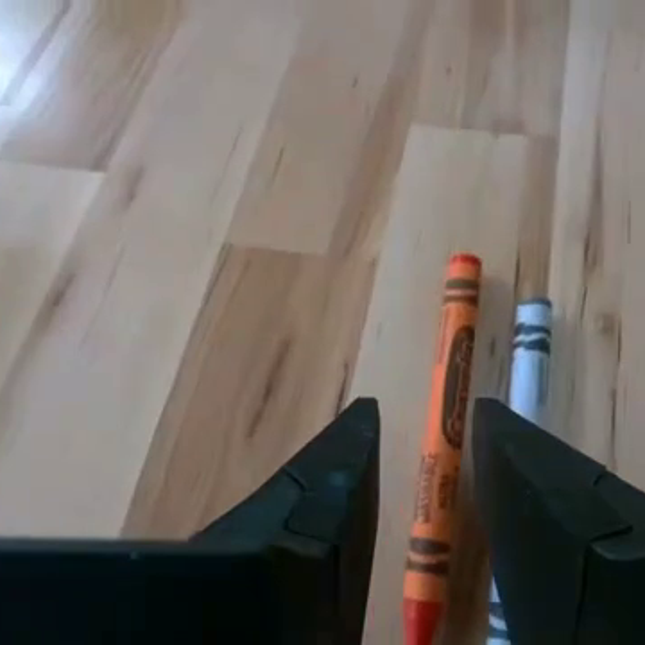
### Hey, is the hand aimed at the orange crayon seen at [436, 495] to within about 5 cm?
yes

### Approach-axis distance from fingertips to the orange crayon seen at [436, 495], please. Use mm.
6 mm or so.

